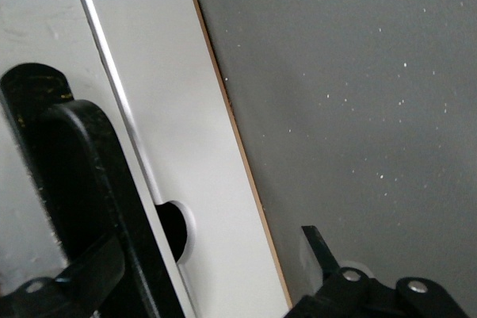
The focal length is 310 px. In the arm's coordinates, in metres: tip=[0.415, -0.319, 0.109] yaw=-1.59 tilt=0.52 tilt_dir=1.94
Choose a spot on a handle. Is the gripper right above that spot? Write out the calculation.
Handle: pixel (63, 143)
Going straight down, the gripper lands at: (212, 247)
Gap right in the image ~ -0.042 m
Gap up in the image ~ 0.066 m
Image right, in the arm's axes = (cos(yaw), sin(yaw)) = (cos(-1.59), sin(-1.59)) = (-0.019, -1.000)
Image up, in the arm's axes = (-sin(yaw), cos(yaw)) = (1.000, -0.019)
Move = gap right * image right + gap up * image up = -0.042 * (-0.019, -1.000) + 0.066 * (1.000, -0.019) = (0.067, 0.041) m
New position = tip + move = (0.415, -0.319) + (0.067, 0.041) = (0.482, -0.278) m
Distance to move = sqrt(0.067**2 + 0.041**2) = 0.079 m
Lined up (within 0.02 m)? 0.079 >= 0.02, so no
